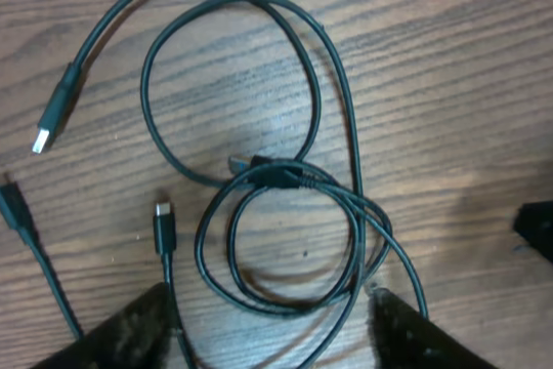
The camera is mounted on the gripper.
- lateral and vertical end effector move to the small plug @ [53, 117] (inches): left 4.5, up 1.1
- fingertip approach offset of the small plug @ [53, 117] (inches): 3.8
